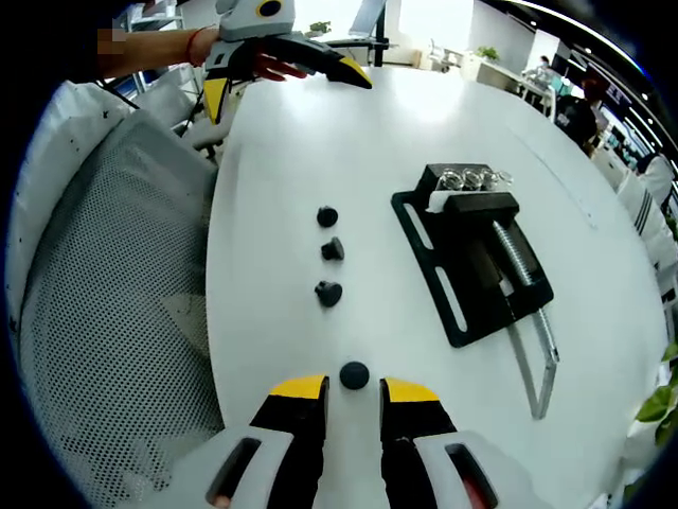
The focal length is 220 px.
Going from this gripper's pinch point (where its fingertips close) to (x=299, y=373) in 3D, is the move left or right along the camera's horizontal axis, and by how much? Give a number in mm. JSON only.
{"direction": "left", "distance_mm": 39}

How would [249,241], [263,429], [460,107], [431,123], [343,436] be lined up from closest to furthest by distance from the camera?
[263,429], [343,436], [249,241], [431,123], [460,107]

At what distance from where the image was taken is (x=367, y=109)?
0.315m

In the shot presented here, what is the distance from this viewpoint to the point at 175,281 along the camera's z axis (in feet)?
0.545

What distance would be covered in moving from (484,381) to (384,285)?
113 millimetres

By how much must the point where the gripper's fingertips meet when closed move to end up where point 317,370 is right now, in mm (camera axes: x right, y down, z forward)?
(-27, 6, 19)

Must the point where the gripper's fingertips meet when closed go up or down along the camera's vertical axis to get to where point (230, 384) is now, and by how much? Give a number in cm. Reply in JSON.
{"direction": "down", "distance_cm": 2.2}

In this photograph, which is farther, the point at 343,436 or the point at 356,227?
the point at 356,227

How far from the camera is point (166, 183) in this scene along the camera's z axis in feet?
0.580

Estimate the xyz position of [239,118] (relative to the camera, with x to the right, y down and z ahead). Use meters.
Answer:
(-0.210, -0.294, 0.319)

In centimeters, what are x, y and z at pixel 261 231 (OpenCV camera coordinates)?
(-8.2, -3.7, 19.4)

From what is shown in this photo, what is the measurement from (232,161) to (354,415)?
318 mm

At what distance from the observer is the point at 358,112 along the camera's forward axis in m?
0.307

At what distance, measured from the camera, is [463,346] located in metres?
0.146

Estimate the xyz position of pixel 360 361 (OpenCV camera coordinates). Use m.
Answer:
(0.007, 0.061, 0.148)

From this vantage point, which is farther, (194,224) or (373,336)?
(194,224)

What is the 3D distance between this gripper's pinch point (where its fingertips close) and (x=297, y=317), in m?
0.062

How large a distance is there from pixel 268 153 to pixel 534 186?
39.7 centimetres

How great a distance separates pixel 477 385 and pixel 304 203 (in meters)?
0.221

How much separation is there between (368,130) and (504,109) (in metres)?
0.537

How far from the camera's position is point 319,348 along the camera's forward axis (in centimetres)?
15.1

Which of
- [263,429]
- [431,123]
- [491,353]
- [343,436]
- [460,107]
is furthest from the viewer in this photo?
[460,107]

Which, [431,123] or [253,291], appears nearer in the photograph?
[253,291]

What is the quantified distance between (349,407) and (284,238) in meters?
0.146

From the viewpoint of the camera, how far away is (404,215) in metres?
0.197

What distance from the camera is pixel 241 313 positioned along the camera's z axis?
16.1 cm

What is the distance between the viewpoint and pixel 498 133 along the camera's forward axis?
12.55 inches
